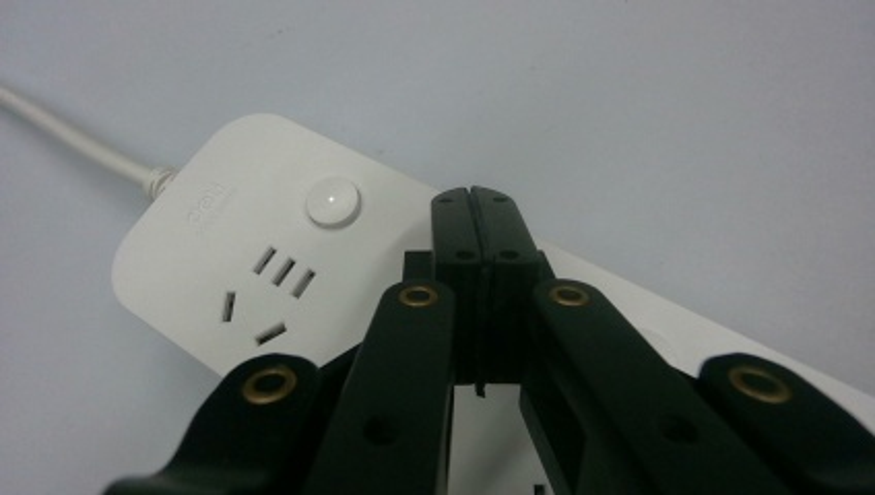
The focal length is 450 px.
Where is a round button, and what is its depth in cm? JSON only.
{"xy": [335, 203], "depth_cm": 11.9}
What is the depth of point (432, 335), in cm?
6.6
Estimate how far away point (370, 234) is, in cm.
11.7
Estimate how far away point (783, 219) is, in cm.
14.2
